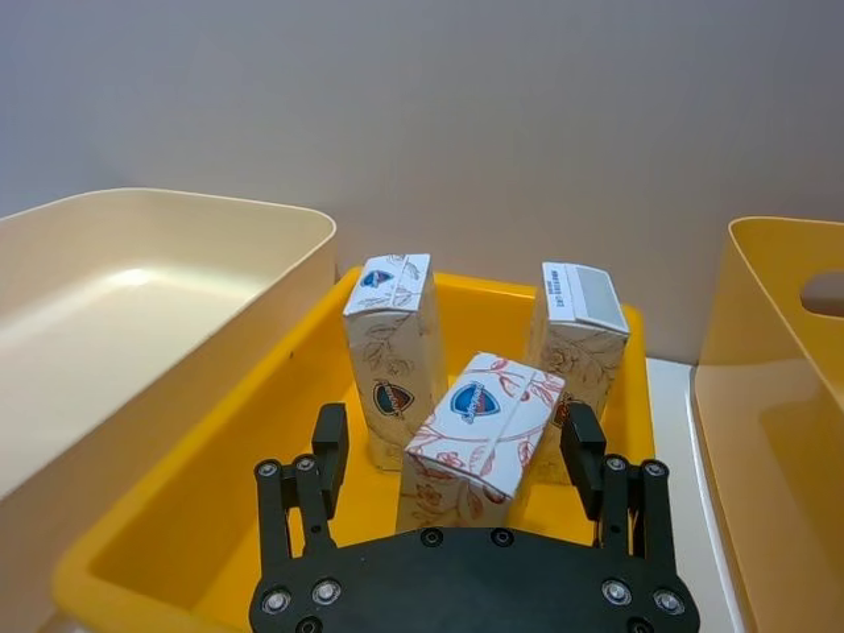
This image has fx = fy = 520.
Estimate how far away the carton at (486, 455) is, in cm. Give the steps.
True span ≈ 3.5 cm
Edges: (416, 433), (527, 469)
Span in the image = √((527 − 416)² + (469 − 433)²) = 117 px
Depth = focal length × true span ÷ span in the image = 520 × 3.5 ÷ 117 = 15.6 cm
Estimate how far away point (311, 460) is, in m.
0.148
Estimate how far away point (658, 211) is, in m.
0.336
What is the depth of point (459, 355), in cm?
34.5
